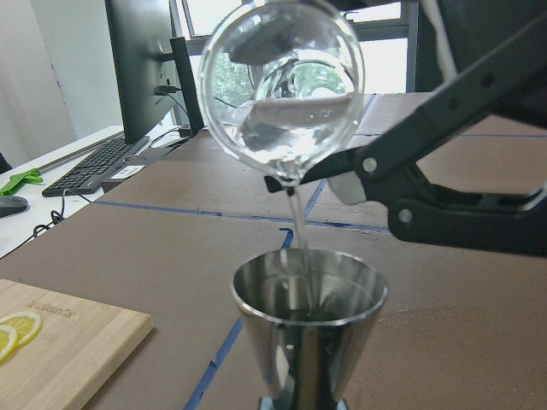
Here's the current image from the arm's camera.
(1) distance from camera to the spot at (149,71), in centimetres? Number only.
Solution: 98.2
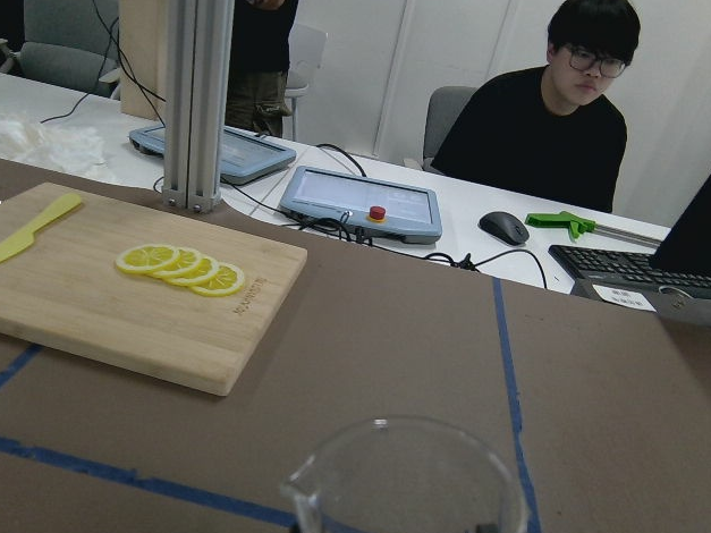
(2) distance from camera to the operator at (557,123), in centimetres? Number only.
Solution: 137.0
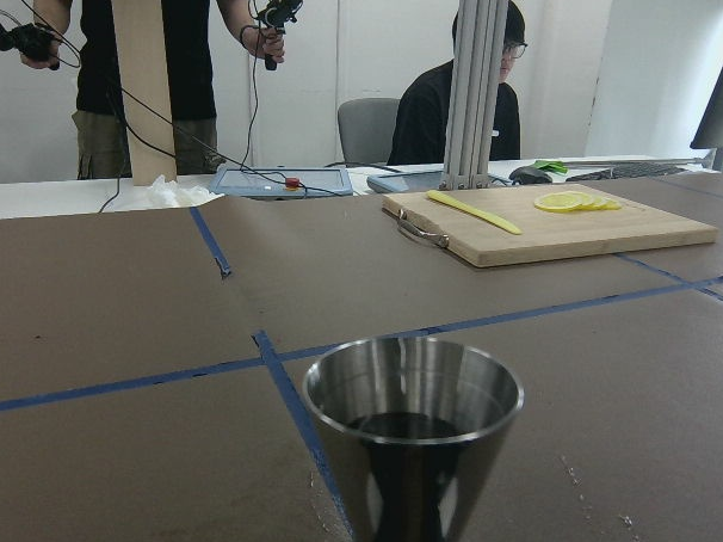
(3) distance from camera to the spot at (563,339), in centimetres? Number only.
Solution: 41.1
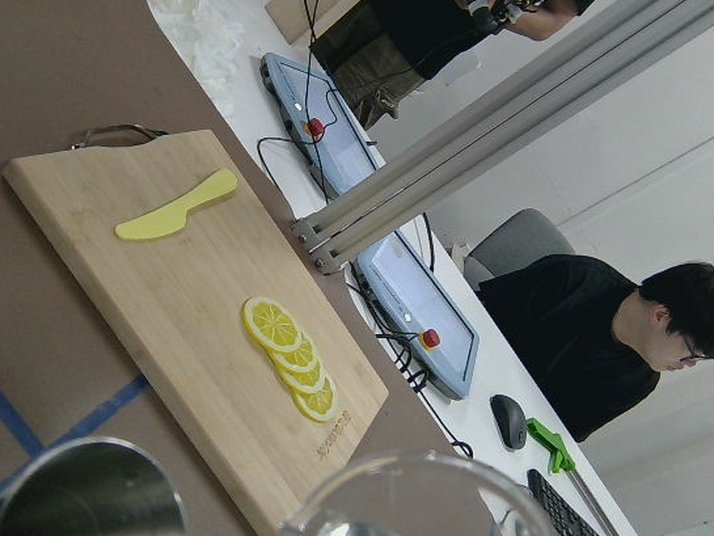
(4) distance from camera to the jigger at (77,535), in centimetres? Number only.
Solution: 14.7
